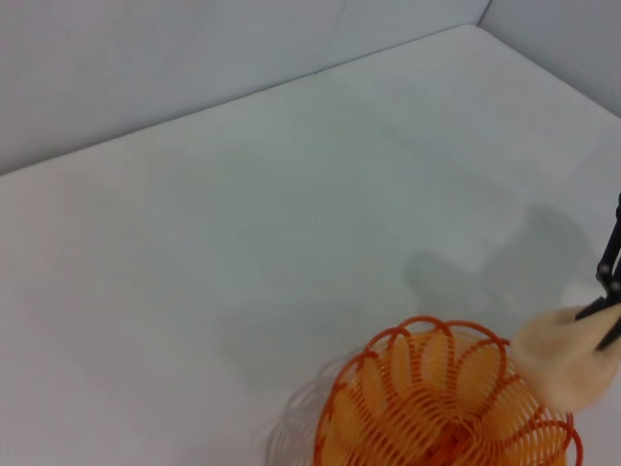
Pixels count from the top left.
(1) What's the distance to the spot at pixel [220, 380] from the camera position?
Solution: 34.2 cm
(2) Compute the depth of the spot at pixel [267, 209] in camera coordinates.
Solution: 45.3 cm
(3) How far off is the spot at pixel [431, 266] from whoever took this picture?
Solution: 47.0 cm
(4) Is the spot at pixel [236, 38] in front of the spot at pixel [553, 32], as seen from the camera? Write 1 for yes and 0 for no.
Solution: 1
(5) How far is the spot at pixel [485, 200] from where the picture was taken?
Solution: 55.9 cm
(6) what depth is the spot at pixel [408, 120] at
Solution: 61.5 cm
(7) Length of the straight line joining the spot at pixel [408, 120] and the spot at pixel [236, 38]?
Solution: 21.6 cm
